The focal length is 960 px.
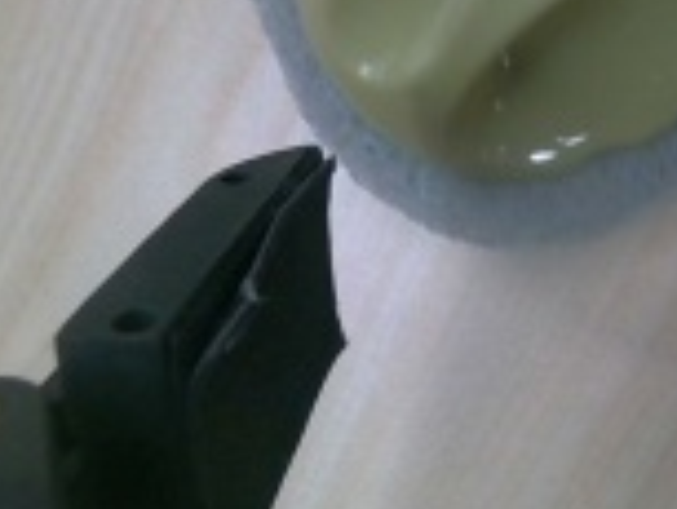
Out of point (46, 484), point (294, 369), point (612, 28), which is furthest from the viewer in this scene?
point (612, 28)

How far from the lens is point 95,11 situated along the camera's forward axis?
0.581 feet

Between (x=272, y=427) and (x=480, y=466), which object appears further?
(x=480, y=466)

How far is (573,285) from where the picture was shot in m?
0.16

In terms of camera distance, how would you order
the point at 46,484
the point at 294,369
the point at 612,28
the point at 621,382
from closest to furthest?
the point at 46,484 < the point at 294,369 < the point at 612,28 < the point at 621,382

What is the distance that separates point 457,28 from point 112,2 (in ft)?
0.26

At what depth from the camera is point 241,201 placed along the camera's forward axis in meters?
0.09

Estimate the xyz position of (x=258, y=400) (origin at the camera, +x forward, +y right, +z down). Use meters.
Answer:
(0.084, -0.006, 0.012)

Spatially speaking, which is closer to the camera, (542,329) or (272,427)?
(272,427)

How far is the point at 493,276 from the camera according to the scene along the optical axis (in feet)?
0.55

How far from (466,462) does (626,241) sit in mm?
50

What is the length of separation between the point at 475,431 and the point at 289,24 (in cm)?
7.8

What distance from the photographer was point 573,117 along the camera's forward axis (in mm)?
130

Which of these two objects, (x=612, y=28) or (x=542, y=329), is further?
(x=542, y=329)

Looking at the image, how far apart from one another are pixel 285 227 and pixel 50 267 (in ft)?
0.36

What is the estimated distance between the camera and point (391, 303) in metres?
0.17

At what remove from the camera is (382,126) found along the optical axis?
131mm

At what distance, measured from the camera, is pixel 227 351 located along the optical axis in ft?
0.26

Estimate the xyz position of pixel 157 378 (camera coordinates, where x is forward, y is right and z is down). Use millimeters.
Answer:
(72, -12, 8)

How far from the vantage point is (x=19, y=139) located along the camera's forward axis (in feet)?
0.61

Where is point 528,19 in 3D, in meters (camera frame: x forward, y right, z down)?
(0.117, 0.024, -0.029)
